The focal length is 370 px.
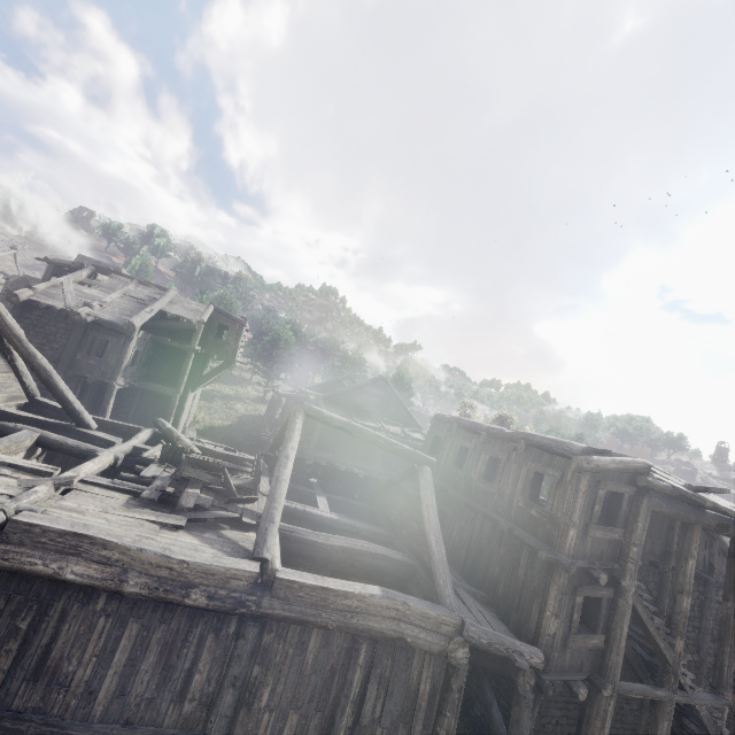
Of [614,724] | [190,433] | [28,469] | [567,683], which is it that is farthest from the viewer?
[190,433]

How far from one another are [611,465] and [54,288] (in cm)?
2508

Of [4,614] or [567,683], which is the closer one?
[4,614]

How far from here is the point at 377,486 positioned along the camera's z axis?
15.2 m

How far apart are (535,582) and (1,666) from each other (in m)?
11.4

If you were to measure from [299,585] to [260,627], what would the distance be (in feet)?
3.37

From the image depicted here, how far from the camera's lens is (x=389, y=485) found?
14453 mm

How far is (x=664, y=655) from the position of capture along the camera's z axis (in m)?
10.4

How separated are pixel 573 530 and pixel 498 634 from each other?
10.7ft

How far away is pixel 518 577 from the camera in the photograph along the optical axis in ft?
34.7

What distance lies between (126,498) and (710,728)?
17545 millimetres

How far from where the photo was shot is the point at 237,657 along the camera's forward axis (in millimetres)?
6969

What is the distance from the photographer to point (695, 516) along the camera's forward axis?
10734 millimetres

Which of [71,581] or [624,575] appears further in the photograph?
[624,575]

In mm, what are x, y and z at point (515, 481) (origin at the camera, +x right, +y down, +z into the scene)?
(4831, 3741, 12031)

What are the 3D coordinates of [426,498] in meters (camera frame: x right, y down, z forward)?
(1.86, 4.13, 11.54)

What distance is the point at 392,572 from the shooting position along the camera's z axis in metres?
10.2

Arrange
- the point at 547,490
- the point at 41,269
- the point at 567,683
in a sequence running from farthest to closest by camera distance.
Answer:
1. the point at 41,269
2. the point at 547,490
3. the point at 567,683

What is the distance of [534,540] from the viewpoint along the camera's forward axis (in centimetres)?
1048

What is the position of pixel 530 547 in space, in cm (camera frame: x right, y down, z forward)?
(467, 517, 1057)

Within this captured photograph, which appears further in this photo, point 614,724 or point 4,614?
point 614,724

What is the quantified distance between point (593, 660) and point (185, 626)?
1035 cm

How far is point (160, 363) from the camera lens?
76.7 ft
